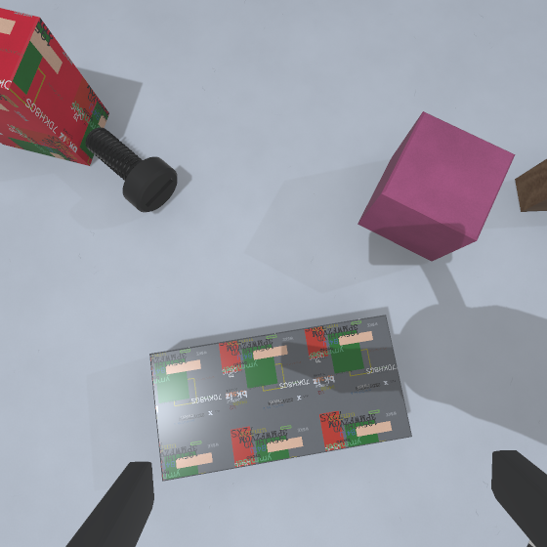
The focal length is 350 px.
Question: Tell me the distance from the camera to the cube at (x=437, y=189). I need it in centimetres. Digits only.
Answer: 20.7

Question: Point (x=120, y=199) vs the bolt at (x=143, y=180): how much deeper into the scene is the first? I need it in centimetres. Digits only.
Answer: 3.7

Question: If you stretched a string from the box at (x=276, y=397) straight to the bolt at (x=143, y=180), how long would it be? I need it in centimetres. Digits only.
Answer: 16.1

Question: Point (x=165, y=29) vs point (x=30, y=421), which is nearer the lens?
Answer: point (x=30, y=421)

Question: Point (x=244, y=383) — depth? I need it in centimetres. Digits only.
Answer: 21.1

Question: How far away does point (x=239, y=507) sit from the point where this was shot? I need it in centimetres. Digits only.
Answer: 23.2

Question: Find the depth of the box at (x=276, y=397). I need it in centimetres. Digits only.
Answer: 21.0

